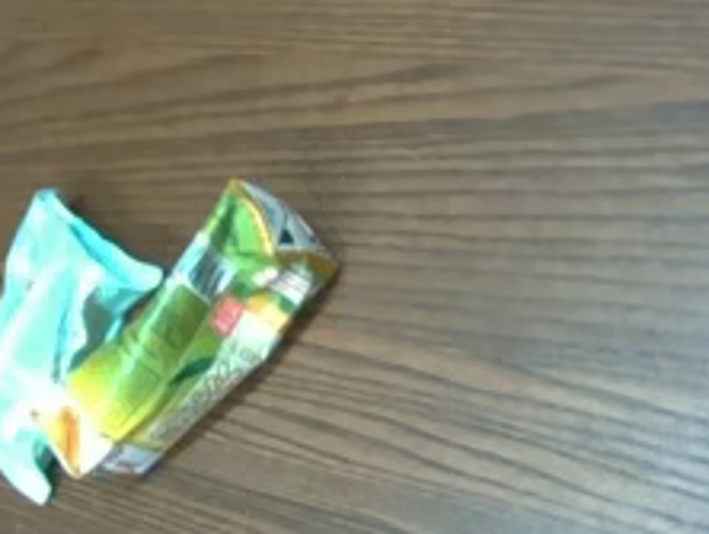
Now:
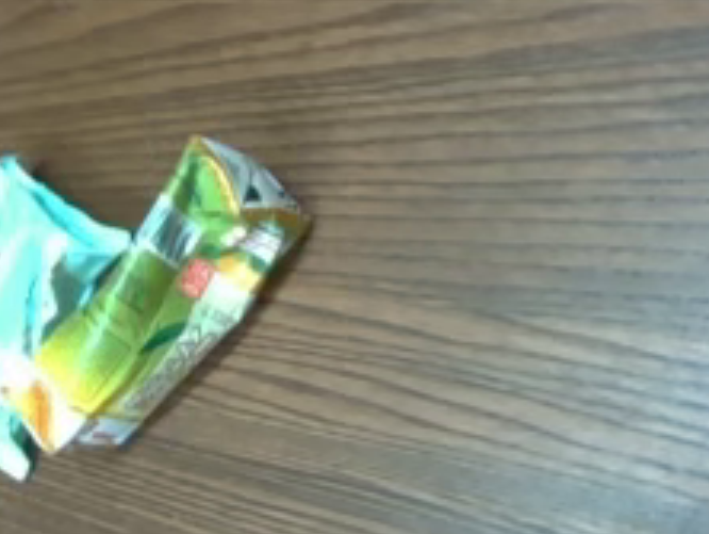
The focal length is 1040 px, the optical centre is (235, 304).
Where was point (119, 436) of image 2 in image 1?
[141, 466]
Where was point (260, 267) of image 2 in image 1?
[288, 307]
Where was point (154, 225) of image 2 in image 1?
[191, 262]
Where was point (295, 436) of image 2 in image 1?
[314, 473]
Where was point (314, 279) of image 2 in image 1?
[340, 323]
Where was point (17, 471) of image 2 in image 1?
[38, 496]
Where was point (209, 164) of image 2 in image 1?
[246, 206]
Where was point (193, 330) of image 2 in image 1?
[221, 366]
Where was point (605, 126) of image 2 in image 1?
[627, 190]
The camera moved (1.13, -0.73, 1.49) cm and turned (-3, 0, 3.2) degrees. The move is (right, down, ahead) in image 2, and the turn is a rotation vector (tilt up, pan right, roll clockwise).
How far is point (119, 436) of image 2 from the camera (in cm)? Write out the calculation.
In image 1: (141, 466)
Lens distortion: small
Without the rotation = (141, 466) rotated by (3, 0, -3.2) degrees = (149, 416)
Parallax in x = 149 − 119 = 30 px
Pixels from centre = 149 − 235 = -86 px
Depth = (focal length × move right − pixels from centre × move ahead) ÷ parallax = (1040 × 1.13 − (-86) × 1.49) ÷ 30 = (1175.2 − (-128.14)) ÷ 30 = 1303.34 ÷ 30 = 43.4 cm
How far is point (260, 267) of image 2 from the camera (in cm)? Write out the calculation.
In image 1: (288, 307)
Lens distortion: small
Without the rotation = (288, 307) rotated by (3, 0, -3.2) degrees = (287, 250)
Parallax in x = 287 − 260 = 27 px
Pixels from centre = 287 − 235 = 52 px
Depth = (focal length × move right − pixels from centre × move ahead) ÷ parallax = (1040 × 1.13 − 52 × 1.49) ÷ 27 = (1175.2 − 77.48) ÷ 27 = 1097.72 ÷ 27 = 40.7 cm
